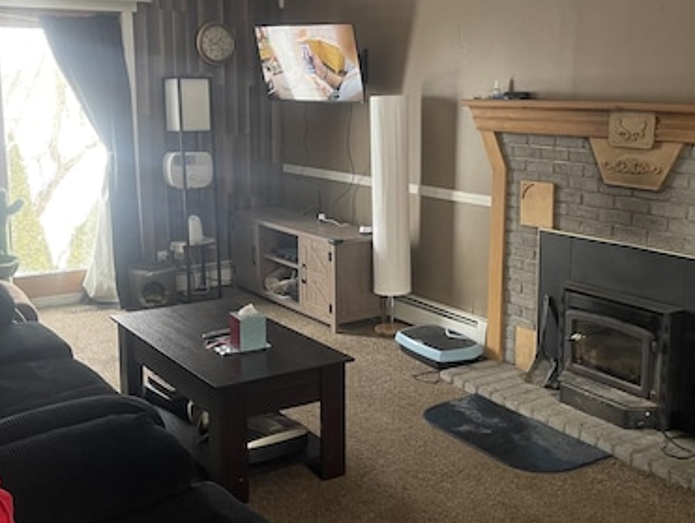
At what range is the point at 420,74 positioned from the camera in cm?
545

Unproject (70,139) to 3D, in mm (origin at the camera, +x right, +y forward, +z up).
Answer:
(-1920, 6293, 847)

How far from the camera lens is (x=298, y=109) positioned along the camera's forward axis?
22.2ft

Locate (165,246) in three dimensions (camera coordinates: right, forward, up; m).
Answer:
(-1.32, 6.57, 0.11)

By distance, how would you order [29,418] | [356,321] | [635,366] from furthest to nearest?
[356,321], [635,366], [29,418]

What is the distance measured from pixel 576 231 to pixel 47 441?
9.25 feet

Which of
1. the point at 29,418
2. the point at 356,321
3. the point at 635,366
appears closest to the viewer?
the point at 29,418

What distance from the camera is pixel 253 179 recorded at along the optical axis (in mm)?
6877

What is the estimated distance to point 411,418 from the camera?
420 cm

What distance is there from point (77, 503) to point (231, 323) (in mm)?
1436

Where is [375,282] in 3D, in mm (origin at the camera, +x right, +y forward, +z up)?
(175, 5527, -126)

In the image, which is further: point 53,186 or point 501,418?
point 53,186

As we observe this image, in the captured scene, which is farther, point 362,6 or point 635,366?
point 362,6

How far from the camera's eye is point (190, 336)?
387cm

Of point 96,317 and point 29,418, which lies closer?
point 29,418

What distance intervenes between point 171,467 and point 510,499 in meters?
1.49

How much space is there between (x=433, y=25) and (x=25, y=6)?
259 centimetres

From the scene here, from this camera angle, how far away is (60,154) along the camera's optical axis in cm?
629

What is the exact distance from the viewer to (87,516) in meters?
2.31

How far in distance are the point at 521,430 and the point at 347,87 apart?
2634mm

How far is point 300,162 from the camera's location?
680cm

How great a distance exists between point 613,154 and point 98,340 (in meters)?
3.22

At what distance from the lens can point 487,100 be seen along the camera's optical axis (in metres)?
4.66
